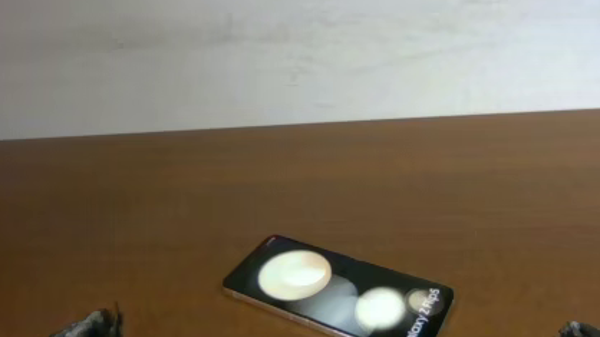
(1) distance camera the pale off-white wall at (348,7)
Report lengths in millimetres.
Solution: Around 555 mm
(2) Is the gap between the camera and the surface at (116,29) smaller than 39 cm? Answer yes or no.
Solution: No
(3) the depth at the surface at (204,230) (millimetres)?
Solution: Around 441 mm
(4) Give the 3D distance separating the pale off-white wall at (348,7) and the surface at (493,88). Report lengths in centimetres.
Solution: Around 21.0 cm
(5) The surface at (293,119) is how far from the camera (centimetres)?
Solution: Around 63.1 cm
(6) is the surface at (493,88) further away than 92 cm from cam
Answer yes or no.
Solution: No
